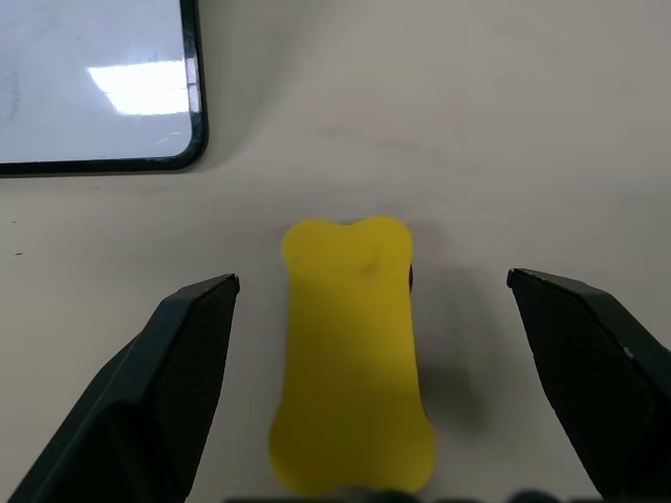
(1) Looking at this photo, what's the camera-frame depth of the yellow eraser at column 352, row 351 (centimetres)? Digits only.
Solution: 10.4
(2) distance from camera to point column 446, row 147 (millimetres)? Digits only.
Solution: 144
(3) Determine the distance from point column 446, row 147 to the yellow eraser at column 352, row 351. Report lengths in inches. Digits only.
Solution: 3.2
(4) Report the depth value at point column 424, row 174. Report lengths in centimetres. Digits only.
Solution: 14.1
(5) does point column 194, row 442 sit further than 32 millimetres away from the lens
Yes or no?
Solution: Yes
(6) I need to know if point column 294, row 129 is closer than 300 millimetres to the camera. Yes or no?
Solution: Yes
